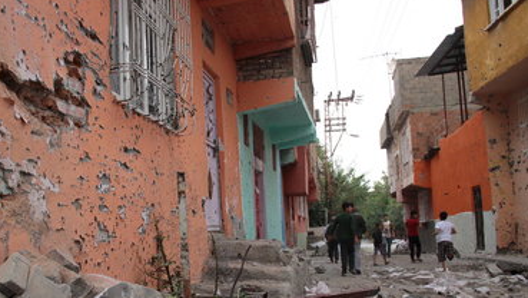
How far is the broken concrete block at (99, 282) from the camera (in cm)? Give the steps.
Endpoints: (83, 274), (116, 284)
True size ≈ 19.4 cm
Size in the image = sqrt((116 - 83)^2 + (284 - 274)^2) = 34 px
Focal length ≈ 550 px
Depth = focal length * true size / size in the image = 550 * 19.4 / 34 = 313.8 cm
